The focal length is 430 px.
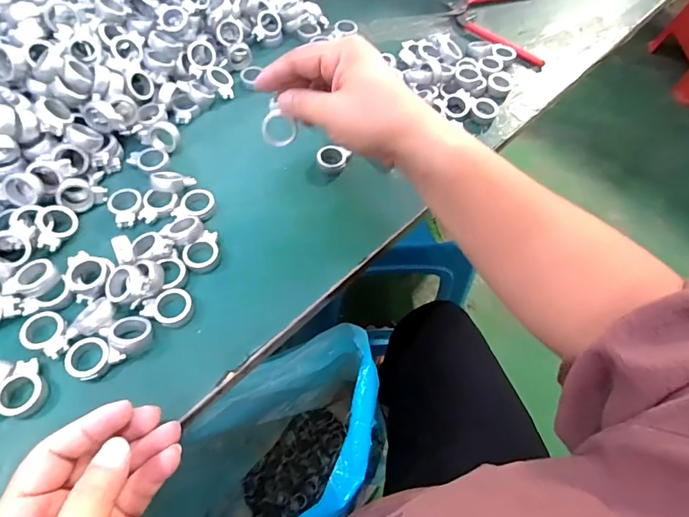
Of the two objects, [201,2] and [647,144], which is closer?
[201,2]

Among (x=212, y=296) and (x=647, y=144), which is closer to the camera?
(x=212, y=296)

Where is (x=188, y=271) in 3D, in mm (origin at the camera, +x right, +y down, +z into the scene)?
(-114, 9, 318)

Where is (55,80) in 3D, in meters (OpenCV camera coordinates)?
(-0.227, -0.140, 0.338)

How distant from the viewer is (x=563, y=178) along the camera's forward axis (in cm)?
148.1

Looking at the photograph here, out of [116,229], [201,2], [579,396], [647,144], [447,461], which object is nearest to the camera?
[579,396]

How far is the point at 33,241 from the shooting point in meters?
0.31

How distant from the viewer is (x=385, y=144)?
0.27 metres

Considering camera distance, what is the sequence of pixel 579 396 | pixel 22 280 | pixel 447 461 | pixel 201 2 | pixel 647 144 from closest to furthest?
pixel 579 396 < pixel 22 280 < pixel 201 2 < pixel 447 461 < pixel 647 144

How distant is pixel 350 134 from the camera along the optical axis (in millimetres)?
272

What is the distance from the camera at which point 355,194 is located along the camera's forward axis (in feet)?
1.26

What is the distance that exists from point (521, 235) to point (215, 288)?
21.7cm

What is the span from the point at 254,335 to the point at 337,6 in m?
0.40

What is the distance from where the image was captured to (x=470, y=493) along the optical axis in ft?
0.78

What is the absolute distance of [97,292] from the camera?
0.30 meters

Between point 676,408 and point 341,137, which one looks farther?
point 341,137

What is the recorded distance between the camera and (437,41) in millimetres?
442

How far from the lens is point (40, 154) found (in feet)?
1.10

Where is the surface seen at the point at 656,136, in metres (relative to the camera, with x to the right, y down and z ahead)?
(1.074, -0.421, 1.468)

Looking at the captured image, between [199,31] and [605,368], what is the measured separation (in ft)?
1.46

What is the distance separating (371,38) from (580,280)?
0.35m

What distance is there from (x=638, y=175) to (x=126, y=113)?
5.287 feet

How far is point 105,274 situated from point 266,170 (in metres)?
0.15
